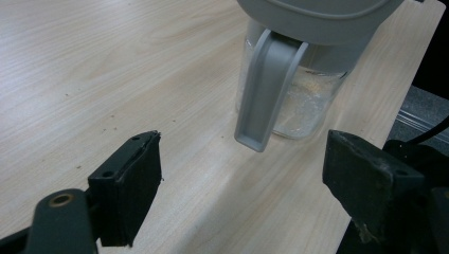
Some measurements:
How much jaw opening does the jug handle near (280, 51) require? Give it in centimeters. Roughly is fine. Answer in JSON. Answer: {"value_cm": 2}
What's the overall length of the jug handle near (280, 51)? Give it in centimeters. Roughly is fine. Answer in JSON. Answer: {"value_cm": 7}
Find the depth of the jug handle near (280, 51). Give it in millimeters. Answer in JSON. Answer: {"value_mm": 114}
